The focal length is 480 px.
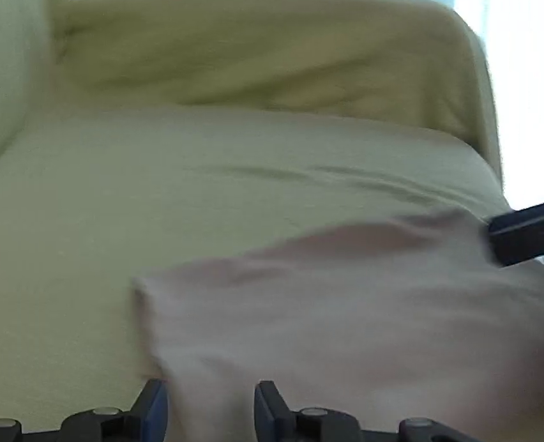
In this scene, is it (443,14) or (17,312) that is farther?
(443,14)

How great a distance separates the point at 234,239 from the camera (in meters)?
0.350

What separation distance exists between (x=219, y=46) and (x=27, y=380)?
507 millimetres

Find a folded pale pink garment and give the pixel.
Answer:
(362, 315)

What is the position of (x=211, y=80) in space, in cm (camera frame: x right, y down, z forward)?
(-7.9, -19.4, 63.5)

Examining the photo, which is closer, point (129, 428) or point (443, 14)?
point (129, 428)

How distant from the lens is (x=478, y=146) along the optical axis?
1.927 ft

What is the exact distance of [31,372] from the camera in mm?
226

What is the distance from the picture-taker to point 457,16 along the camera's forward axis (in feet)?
1.773

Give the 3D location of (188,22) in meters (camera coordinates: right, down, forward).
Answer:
(-0.104, -0.268, 0.598)

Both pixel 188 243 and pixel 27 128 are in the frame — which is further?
pixel 27 128

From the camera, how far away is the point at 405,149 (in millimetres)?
532

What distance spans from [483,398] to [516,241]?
0.275ft

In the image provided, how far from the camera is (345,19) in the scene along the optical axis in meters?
0.568

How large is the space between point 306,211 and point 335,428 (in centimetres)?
30.8

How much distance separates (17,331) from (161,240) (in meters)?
0.128

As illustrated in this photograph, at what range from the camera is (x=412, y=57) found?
0.572 meters

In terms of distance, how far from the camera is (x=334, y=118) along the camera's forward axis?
0.600m
